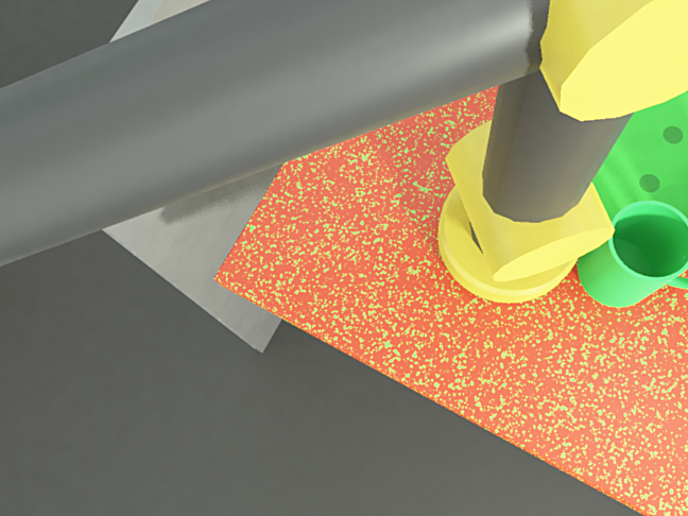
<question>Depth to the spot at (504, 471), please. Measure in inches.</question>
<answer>52 inches</answer>
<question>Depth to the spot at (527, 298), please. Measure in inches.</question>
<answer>24 inches</answer>
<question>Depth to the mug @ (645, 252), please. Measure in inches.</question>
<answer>25 inches</answer>
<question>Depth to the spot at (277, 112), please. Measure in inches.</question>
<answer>10 inches</answer>
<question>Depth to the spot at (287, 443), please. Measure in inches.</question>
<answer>54 inches</answer>
